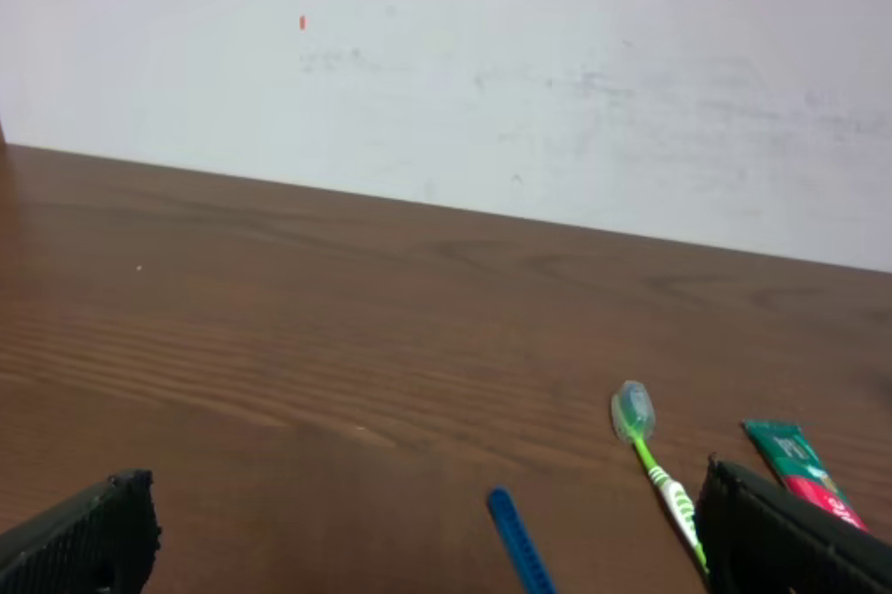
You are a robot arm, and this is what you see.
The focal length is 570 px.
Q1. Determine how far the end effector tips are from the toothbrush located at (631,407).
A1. 11.1 in

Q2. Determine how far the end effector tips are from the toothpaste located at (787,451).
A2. 12.9 in

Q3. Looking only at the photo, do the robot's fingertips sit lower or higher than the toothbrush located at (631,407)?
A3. lower

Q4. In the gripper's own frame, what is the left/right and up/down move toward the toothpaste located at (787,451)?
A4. right by 8.6 in and down by 6.2 in

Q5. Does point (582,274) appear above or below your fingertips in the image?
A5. above

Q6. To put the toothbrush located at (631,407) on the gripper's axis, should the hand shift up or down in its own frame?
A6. down

